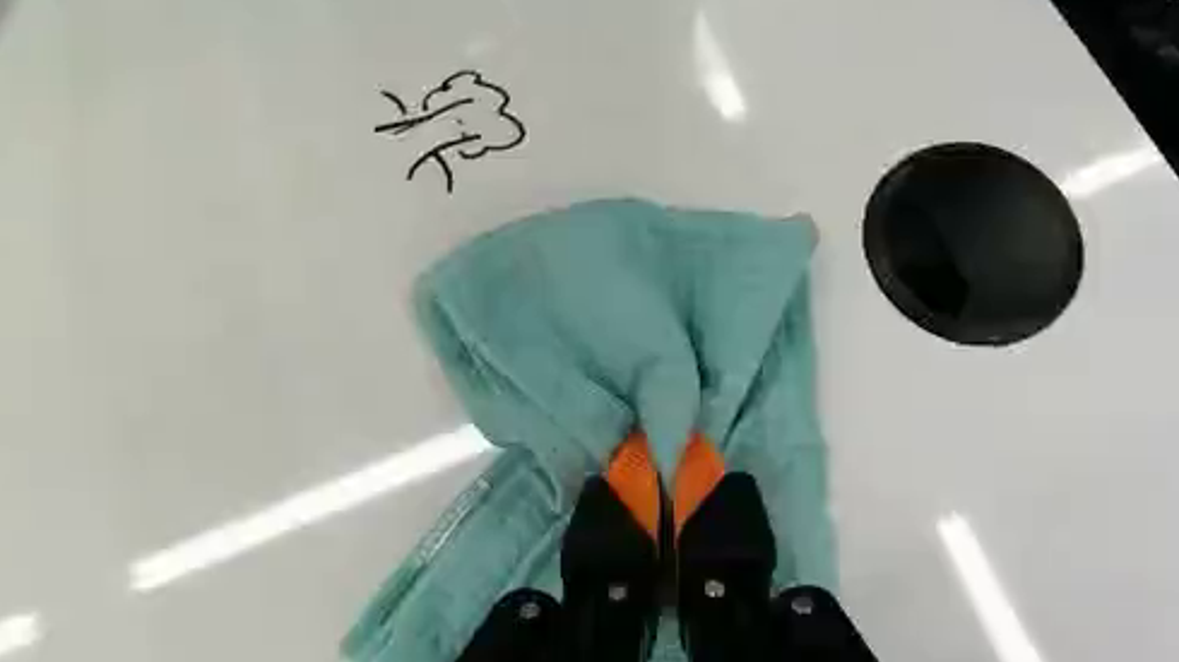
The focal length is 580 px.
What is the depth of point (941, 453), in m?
0.218
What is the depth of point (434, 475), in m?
0.218
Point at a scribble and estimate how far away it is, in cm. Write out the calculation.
Location: (455, 128)
Edges: (409, 145), (501, 84)
Apparent size = √((501 − 409)² + (145 − 84)²) = 110 px
Physical size ≈ 4.9 cm
Distance = focal length × physical size / apparent size = 580 × 4.9 / 110 = 25.8 cm
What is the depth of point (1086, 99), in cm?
25.6
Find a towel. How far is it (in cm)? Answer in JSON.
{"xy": [602, 309], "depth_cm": 19.9}
